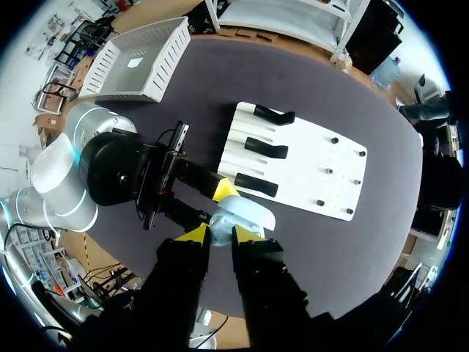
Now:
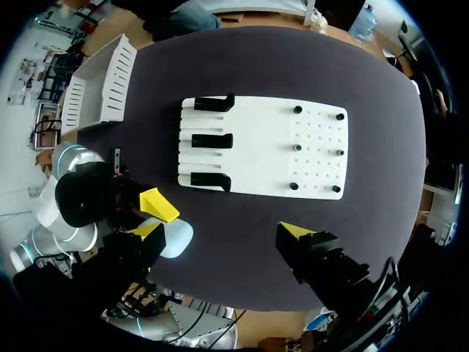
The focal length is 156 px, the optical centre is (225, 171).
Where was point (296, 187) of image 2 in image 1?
[322, 204]
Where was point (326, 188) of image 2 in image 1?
[342, 209]
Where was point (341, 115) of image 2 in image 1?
[364, 153]
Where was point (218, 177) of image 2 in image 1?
[264, 183]
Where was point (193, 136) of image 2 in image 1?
[248, 138]
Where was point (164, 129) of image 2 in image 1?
[210, 124]
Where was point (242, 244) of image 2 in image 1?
hidden
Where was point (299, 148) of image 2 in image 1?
[331, 172]
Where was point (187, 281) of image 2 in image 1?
hidden
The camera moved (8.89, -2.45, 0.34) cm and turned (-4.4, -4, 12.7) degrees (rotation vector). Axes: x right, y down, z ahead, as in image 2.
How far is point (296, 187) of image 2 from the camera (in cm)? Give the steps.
Same point in image 1: (322, 204)
Lens distortion: too large to triangulate
Depth by eye ≈ 22.3 cm
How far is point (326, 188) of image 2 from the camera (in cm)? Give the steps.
Same point in image 1: (342, 209)
Lens distortion: too large to triangulate
Depth by eye ≈ 21.9 cm
